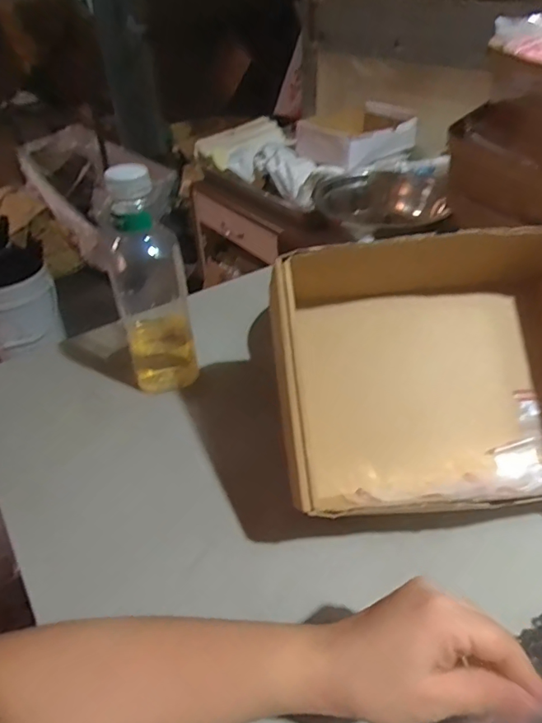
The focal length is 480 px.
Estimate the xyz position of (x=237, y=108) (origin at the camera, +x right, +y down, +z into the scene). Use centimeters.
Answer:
(-13.2, -100.2, 191.7)

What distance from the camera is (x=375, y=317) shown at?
1.607ft

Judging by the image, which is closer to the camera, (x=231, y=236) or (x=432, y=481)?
(x=432, y=481)

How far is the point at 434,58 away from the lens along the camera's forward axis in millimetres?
948

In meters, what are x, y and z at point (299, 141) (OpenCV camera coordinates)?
(0.060, -0.468, 1.030)

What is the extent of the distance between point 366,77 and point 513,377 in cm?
88.7

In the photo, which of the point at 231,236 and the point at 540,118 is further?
the point at 231,236

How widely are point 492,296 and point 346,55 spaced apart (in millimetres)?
886

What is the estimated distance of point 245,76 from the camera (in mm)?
1864

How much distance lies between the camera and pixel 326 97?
1.261 metres

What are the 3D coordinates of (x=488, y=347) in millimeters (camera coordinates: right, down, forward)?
(218, -14, 485)

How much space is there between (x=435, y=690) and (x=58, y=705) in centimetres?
20.8

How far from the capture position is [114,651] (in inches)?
11.51

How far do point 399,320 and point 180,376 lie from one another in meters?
0.274

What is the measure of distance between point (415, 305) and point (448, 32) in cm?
70.9

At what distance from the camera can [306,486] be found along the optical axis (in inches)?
14.01

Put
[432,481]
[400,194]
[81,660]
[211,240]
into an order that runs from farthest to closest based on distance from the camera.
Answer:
[211,240], [400,194], [432,481], [81,660]

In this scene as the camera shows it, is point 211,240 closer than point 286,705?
No

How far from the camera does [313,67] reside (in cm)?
119.3

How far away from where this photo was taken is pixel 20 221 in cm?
208.2

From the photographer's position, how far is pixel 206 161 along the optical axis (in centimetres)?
118.7

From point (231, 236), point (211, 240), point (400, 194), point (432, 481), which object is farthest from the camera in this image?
point (211, 240)

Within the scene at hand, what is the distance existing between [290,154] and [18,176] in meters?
1.786
